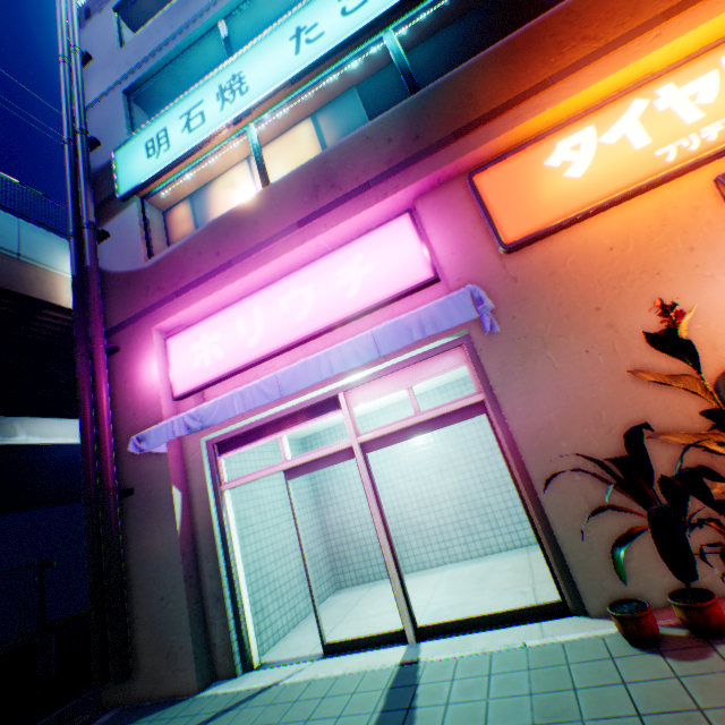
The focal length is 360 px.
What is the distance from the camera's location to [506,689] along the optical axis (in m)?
2.97

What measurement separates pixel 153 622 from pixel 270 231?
600 centimetres

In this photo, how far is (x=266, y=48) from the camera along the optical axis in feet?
21.2

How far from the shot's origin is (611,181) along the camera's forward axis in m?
4.14

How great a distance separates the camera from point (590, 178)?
4.23 meters

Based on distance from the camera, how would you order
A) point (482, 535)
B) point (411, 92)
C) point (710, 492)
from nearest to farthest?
point (710, 492) → point (411, 92) → point (482, 535)

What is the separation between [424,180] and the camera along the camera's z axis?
195 inches

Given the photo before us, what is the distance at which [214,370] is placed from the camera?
5730 mm

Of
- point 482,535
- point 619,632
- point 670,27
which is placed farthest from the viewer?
point 482,535

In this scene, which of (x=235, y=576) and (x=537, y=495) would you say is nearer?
(x=537, y=495)

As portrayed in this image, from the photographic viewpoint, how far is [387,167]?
16.9ft

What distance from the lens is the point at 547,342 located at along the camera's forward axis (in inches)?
167

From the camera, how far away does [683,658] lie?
2.70 metres

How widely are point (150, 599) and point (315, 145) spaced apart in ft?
25.7

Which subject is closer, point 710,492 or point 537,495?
point 710,492

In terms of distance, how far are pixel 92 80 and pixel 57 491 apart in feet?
95.9

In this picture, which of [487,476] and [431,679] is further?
[487,476]

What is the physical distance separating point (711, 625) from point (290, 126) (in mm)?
8659

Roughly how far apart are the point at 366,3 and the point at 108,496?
868cm

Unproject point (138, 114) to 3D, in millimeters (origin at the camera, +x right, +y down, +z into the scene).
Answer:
(-5159, -5708, 8359)

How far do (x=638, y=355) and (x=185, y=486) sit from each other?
20.8 ft

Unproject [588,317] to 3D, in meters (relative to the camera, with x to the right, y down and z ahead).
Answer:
(2.57, -0.51, 4.12)

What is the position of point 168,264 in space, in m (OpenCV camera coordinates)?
(-3.48, -1.75, 6.49)
